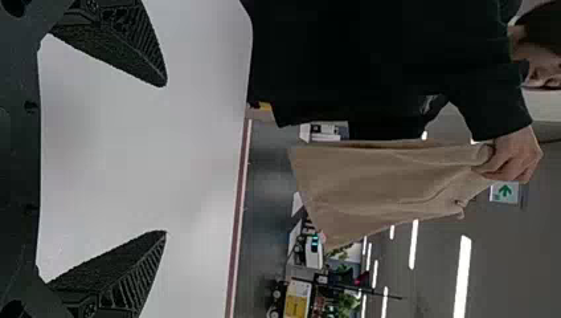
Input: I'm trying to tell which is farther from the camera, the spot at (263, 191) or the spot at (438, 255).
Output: The spot at (438, 255)
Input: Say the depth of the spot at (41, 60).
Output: 0.19 meters
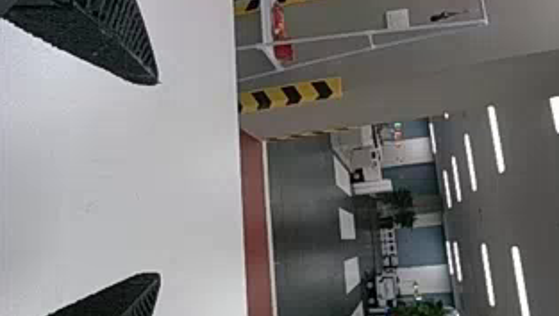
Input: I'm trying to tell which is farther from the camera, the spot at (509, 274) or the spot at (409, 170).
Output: The spot at (409, 170)
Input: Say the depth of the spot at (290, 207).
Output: 3.83 meters
